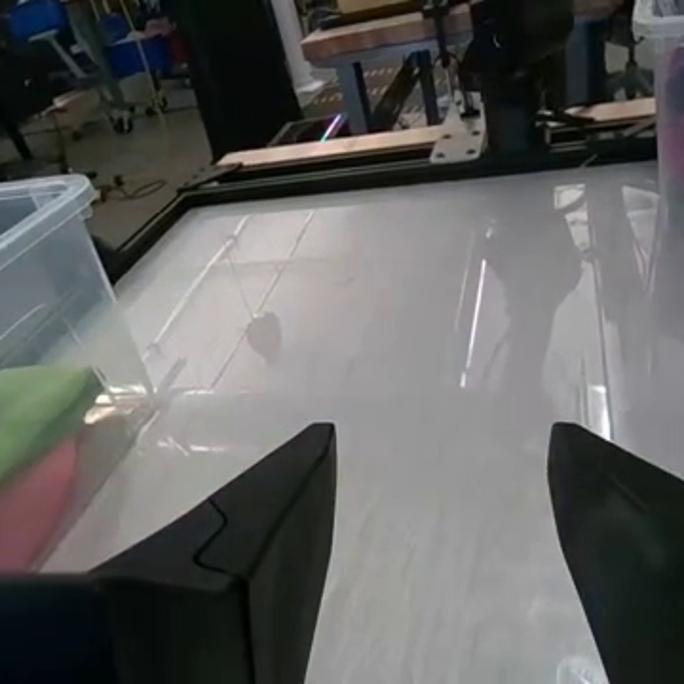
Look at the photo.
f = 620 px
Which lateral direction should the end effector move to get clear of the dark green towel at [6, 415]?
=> right
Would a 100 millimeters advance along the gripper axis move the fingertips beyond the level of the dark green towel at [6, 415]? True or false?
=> false
